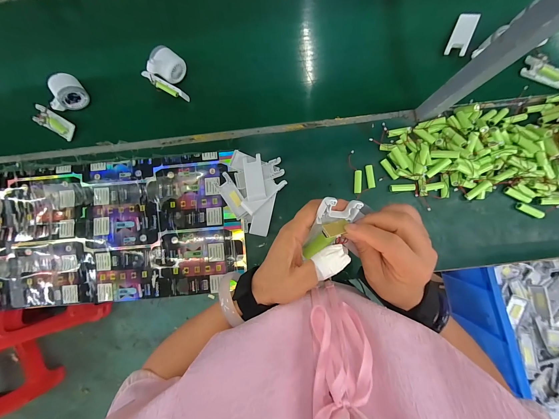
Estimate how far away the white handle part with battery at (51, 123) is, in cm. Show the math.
Endpoints: (34, 106), (75, 130)
True size ≈ 11.2 cm
Size in pixels = sqrt((75 - 34)^2 + (130 - 106)^2) = 48 px
Focal length ≈ 240 px
Depth = focal length * true size / size in pixels = 240 * 11.2 / 48 = 56.0 cm
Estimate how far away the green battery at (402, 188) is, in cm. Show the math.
Endpoints: (389, 188), (416, 187)
True size ≈ 5.7 cm
Size in pixels = sqrt((416 - 389)^2 + (188 - 187)^2) = 27 px
Depth = focal length * true size / size in pixels = 240 * 5.7 / 27 = 50.7 cm
